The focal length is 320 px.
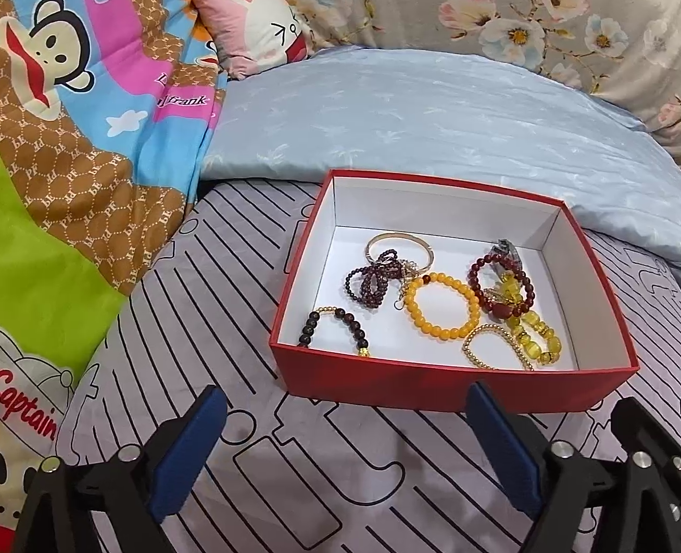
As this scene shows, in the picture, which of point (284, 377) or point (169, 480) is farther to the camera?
point (284, 377)

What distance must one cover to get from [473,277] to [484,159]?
18.9 centimetres

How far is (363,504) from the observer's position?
152mm

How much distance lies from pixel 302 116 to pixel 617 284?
478mm

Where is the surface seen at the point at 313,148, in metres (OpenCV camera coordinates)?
(-0.033, -0.156, 0.367)

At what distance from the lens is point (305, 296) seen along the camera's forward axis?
8.81 inches

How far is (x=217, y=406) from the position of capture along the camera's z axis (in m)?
0.094

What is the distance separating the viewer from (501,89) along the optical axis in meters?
0.646

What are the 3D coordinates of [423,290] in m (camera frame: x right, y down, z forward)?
(0.068, 0.011, 0.259)

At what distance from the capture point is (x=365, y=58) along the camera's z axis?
76.4cm

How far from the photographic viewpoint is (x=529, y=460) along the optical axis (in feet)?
0.195

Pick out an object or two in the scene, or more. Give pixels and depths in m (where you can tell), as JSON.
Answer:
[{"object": "bedsheet", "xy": [323, 477], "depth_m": 0.164}, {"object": "bangle", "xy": [398, 243]}, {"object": "striped sheet", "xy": [291, 477], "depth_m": 0.164}]

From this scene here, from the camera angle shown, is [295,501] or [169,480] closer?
[169,480]

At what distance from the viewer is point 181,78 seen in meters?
0.484

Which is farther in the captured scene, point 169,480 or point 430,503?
point 430,503

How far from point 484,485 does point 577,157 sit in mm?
514

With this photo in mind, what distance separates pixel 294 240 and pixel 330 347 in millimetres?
123

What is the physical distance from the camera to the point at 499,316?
23.2 centimetres
